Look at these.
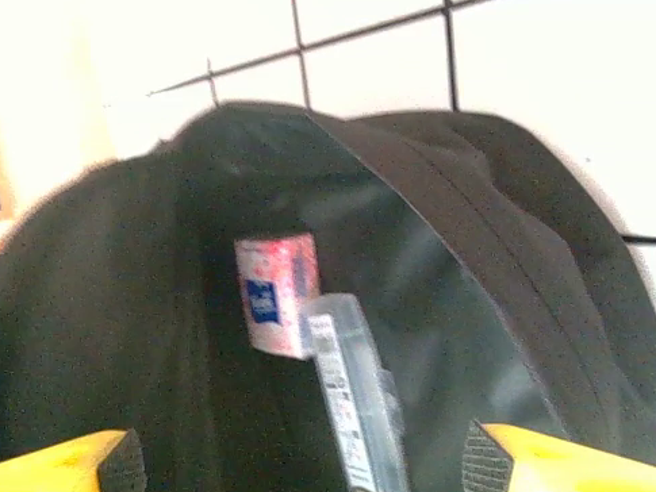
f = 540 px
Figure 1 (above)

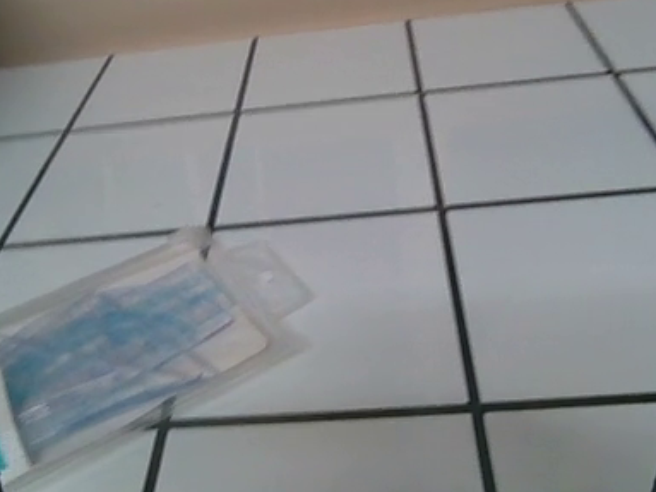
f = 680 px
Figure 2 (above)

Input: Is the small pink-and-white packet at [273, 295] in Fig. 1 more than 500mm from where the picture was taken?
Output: No.
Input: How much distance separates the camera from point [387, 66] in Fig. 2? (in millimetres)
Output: 391mm.
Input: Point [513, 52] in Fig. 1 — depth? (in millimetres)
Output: 227mm.
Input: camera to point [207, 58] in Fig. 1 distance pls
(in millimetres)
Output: 382mm.
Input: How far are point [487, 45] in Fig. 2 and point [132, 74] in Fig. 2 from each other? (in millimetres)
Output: 220mm.
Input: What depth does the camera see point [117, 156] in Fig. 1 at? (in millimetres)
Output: 541mm.
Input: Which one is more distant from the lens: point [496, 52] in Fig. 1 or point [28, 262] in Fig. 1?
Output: Point [496, 52] in Fig. 1.
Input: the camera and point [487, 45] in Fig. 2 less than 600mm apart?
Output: Yes.
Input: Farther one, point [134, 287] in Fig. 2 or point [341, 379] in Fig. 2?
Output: Point [134, 287] in Fig. 2.
